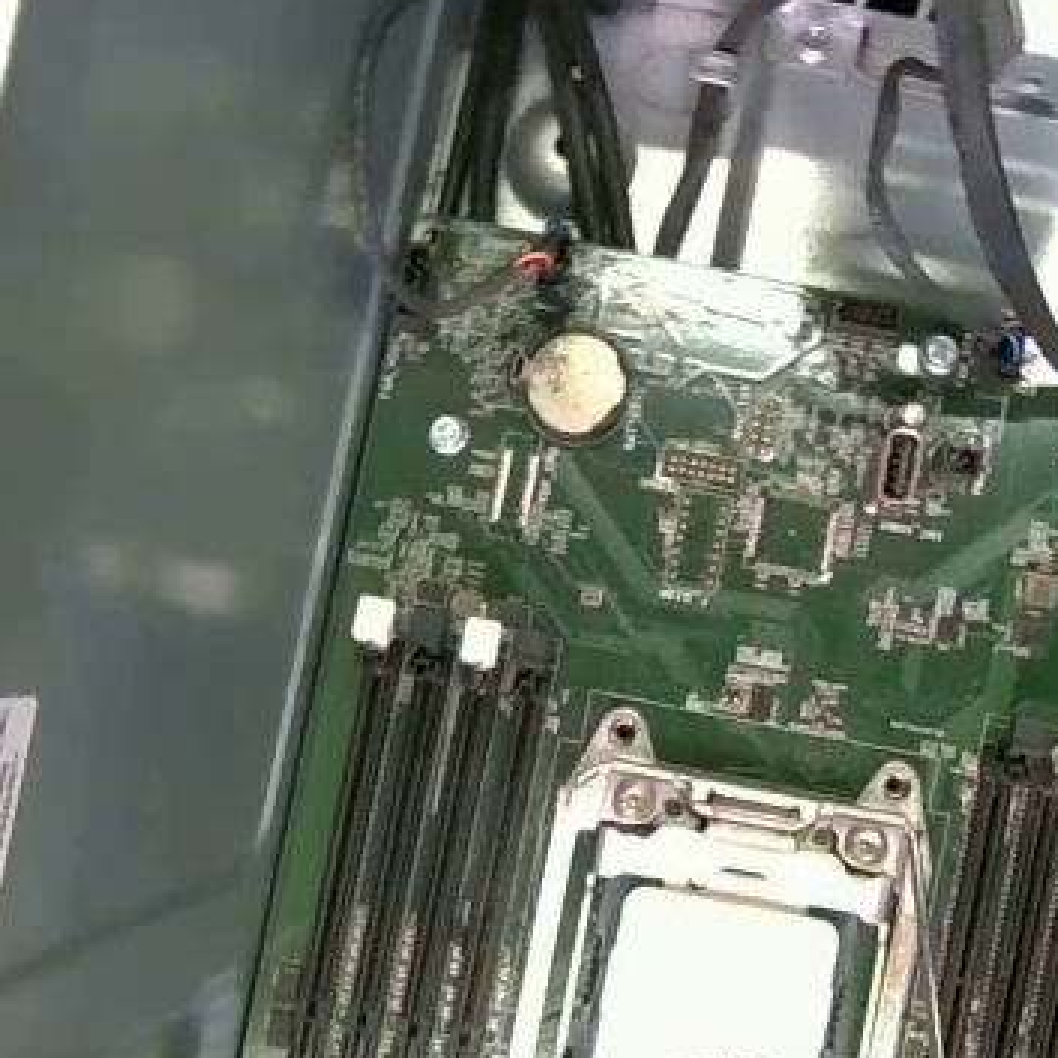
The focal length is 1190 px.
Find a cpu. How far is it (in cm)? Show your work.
Pixel: (714, 999)
Endpoints: (602, 981), (829, 1021)
Span in pixels = sqrt((829 - 602)**2 + (1021 - 981)**2) = 230 px
Physical span ~ 4.5 cm
Distance = focal length * physical span / span in pixels = 1190 * 4.5 / 230 = 23.3 cm
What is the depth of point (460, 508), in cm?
24.0
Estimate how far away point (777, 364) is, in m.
0.241
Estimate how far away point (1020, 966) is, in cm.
23.4
